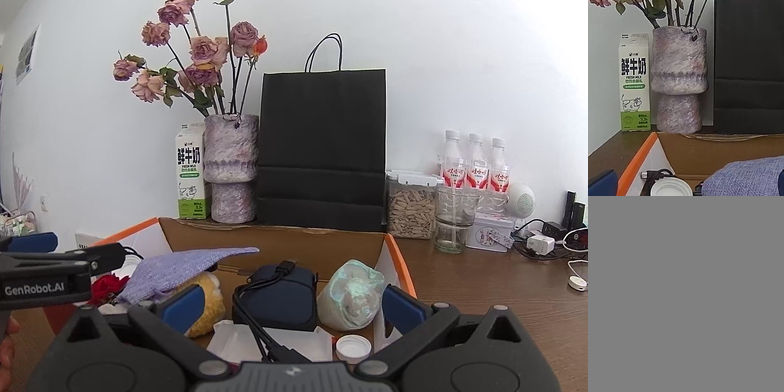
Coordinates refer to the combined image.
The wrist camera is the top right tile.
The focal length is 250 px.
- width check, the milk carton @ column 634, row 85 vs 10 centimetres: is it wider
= nope
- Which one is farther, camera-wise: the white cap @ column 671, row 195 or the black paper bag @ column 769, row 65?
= black paper bag
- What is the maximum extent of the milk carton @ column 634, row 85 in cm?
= 23.0
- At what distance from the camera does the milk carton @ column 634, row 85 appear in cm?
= 57.2
